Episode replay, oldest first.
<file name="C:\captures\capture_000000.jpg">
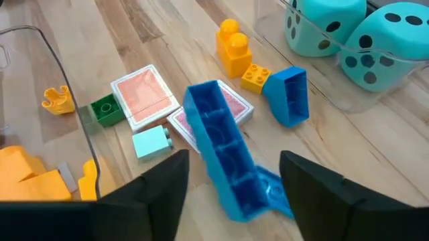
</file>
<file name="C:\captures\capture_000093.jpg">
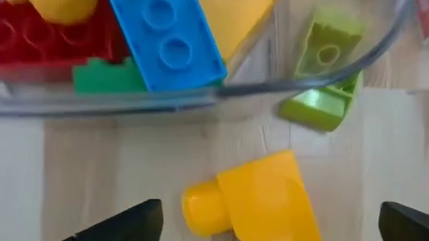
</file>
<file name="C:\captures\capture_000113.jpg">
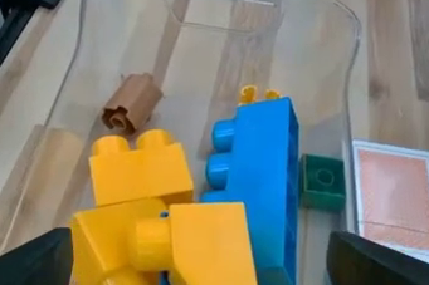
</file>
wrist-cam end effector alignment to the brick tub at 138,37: Left by 3 centimeters / up by 4 centimeters
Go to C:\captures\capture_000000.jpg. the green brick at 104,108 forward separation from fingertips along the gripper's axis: 18 centimeters
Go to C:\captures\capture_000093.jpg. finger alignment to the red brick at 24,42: Left by 11 centimeters / up by 6 centimeters
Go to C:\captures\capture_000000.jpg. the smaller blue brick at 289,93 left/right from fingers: Right by 8 centimeters
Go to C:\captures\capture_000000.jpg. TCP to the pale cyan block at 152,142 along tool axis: 14 centimeters
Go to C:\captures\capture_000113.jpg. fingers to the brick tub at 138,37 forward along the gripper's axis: 31 centimeters
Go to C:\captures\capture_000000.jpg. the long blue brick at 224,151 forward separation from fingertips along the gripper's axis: 8 centimeters
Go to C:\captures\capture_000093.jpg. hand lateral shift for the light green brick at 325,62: Right by 3 centimeters
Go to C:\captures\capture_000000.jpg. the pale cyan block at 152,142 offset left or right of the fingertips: Left by 9 centimeters
